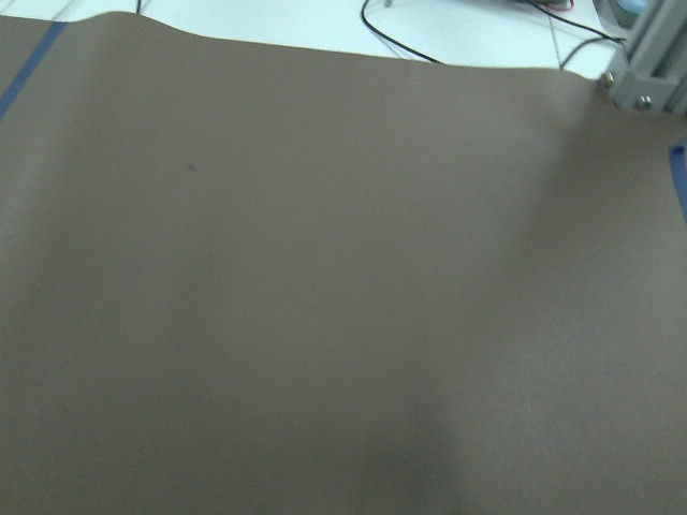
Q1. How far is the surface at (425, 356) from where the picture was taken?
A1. About 22.2 cm from the camera.

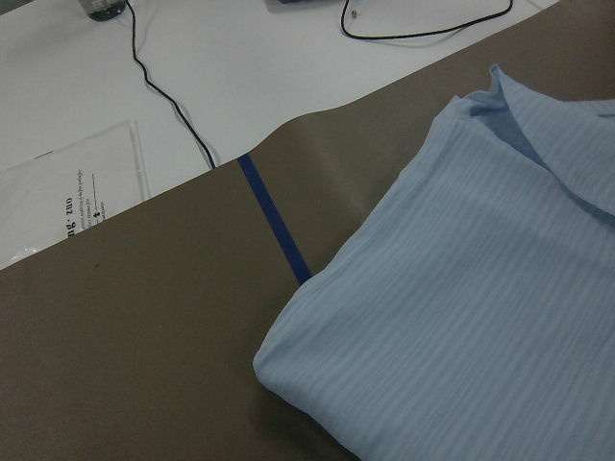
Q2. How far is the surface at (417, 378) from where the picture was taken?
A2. About 23.9 cm from the camera.

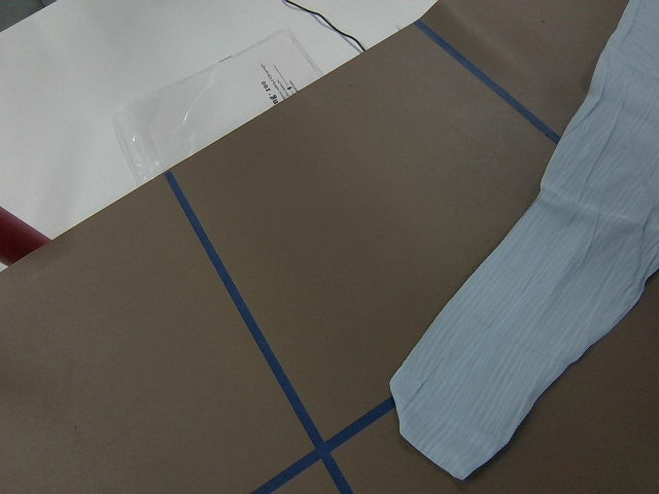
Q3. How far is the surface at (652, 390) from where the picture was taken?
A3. About 42.1 cm from the camera.

